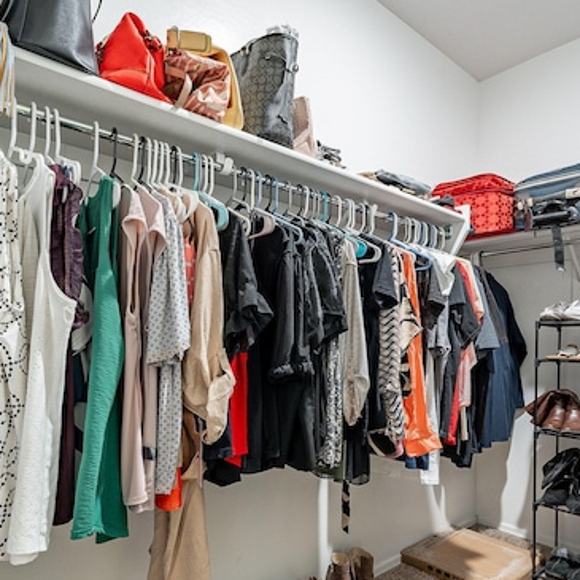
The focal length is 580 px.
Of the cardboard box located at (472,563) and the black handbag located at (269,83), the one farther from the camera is the cardboard box.
